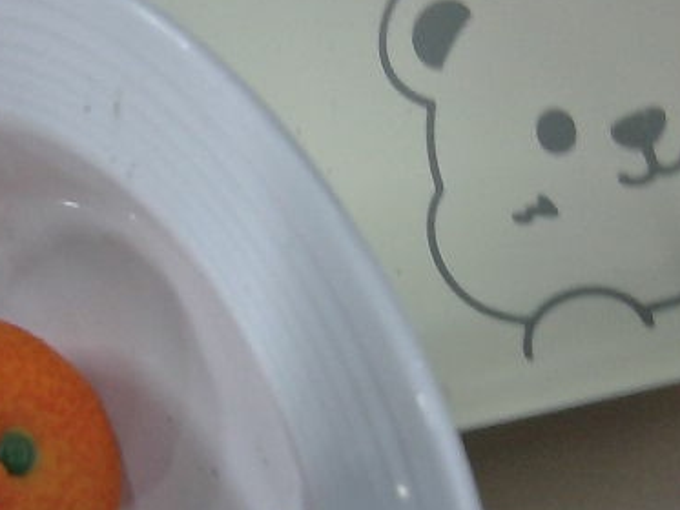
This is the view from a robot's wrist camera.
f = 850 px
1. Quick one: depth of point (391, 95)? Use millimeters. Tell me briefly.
Point (391, 95) appears at a camera distance of 226 millimeters.
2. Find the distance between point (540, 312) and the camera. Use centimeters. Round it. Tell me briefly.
The range from the camera to point (540, 312) is 21 centimeters.
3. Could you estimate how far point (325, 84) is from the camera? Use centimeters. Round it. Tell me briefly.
The range from the camera to point (325, 84) is 24 centimeters.
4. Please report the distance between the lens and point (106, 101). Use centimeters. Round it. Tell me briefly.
Looking through the camera, point (106, 101) is about 12 centimeters away.
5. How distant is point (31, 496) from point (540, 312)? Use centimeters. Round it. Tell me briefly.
The distance of point (540, 312) from point (31, 496) is about 13 centimeters.
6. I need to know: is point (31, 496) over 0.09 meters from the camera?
Yes.
